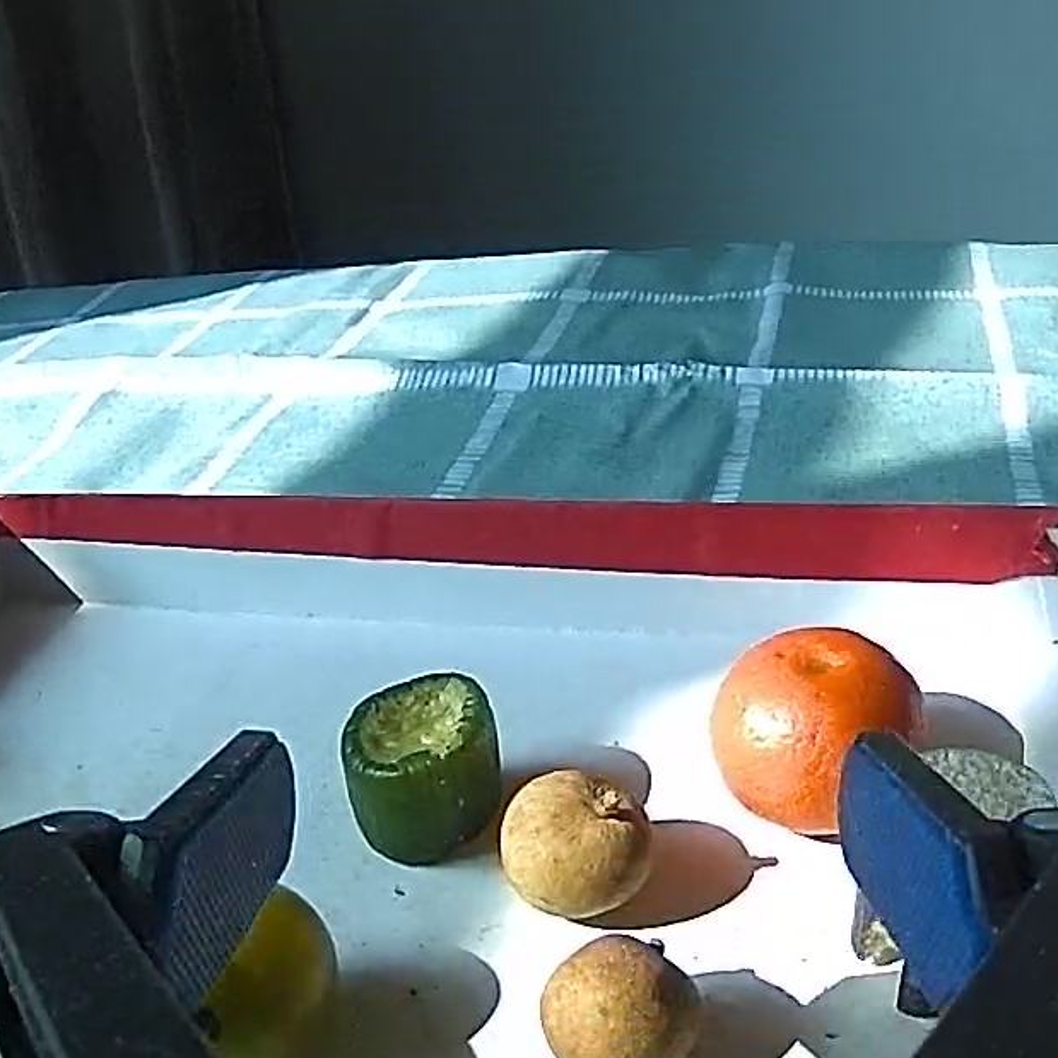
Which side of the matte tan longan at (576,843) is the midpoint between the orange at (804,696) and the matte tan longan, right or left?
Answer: right
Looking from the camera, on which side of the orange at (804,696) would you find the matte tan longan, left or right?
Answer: left
